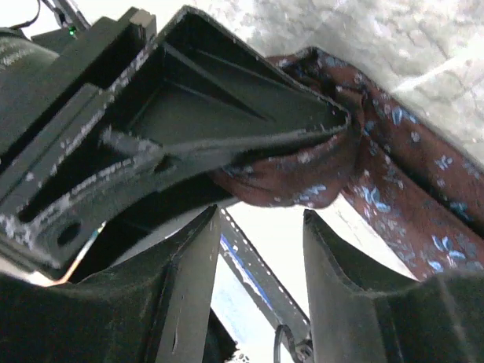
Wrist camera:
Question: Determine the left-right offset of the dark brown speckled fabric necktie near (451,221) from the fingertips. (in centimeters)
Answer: 7.3 to the right

